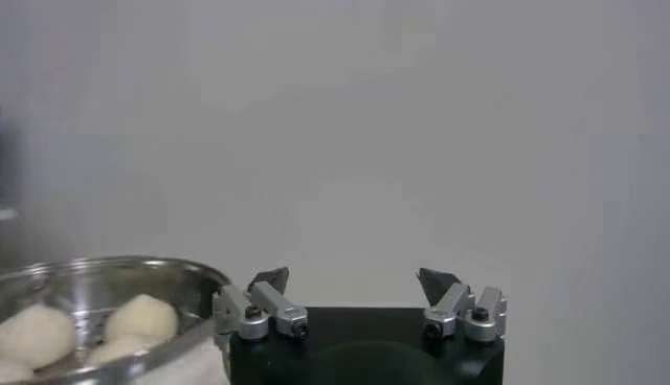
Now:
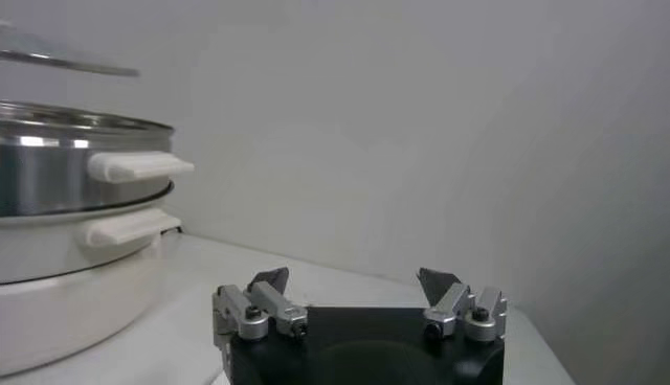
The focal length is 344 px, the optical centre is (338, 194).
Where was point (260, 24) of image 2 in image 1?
[341, 138]
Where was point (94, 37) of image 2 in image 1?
[192, 158]
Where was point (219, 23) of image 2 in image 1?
[300, 140]
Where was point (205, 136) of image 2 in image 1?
[288, 255]
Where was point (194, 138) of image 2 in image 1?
[277, 256]
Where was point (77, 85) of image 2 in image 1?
[178, 201]
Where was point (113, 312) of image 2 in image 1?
out of view
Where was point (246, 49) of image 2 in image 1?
[328, 165]
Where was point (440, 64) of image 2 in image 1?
[568, 175]
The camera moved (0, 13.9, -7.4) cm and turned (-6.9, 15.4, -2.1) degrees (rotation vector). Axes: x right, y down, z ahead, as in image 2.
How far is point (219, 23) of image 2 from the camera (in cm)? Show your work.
Match in image 1: (300, 140)
Lens distortion: small
Without the rotation = (300, 140) rotated by (6.9, -15.4, 2.1) degrees = (202, 88)
Shift in y = 88 - 23 = 65 px
Pixels from centre = 88 - 194 = -106 px
Depth = (focal length × move down - pixels from centre × move ahead) / shift = (344 × 13.9 - (-106) × (-7.4)) / 65 = (4781.6 - 784.4) / 65 = 3997.2 / 65 = 61.5 cm
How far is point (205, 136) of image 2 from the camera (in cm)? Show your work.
Match in image 1: (288, 255)
Lens distortion: small
Without the rotation = (288, 255) rotated by (6.9, -15.4, 2.1) degrees = (187, 212)
Shift in y = 212 - 136 = 76 px
Pixels from centre = 212 - 194 = 18 px
Depth = (focal length × move down - pixels from centre × move ahead) / shift = (344 × 13.9 - 18 × (-7.4)) / 76 = (4781.6 - (-133.2)) / 76 = 4914.8 / 76 = 64.7 cm
